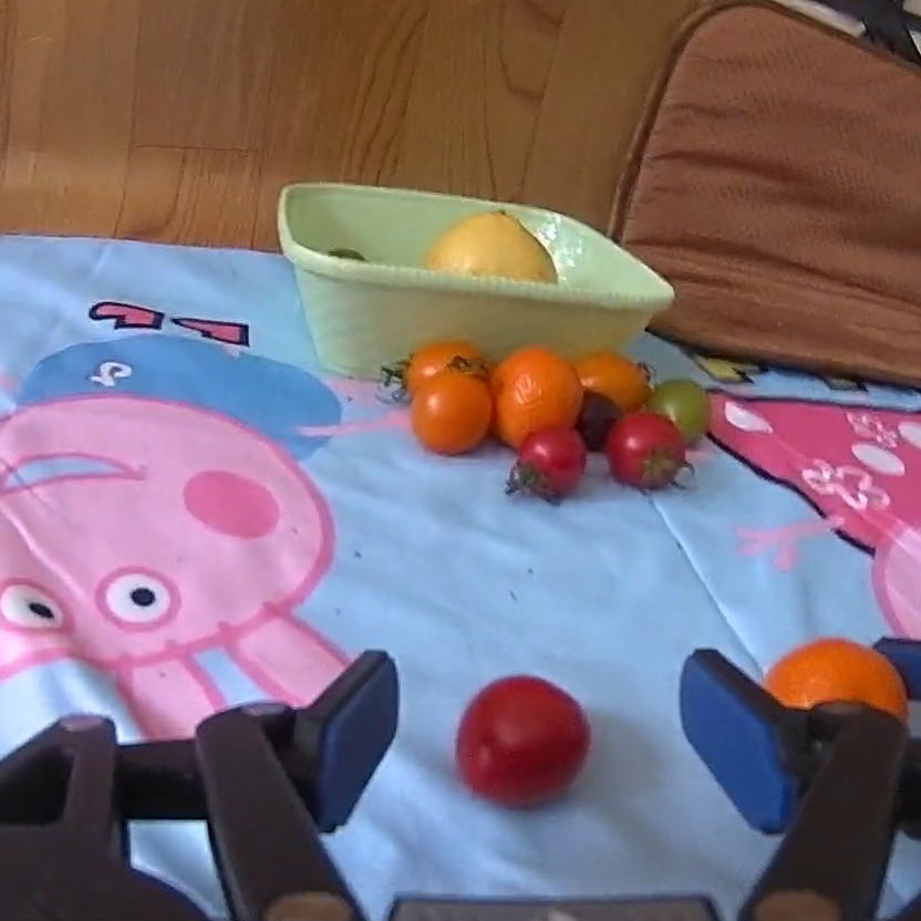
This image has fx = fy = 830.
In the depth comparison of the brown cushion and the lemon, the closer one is the lemon.
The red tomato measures 3 cm across.
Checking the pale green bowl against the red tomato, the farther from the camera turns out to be the pale green bowl.
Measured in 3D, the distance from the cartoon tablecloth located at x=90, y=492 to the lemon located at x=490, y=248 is 21 cm.
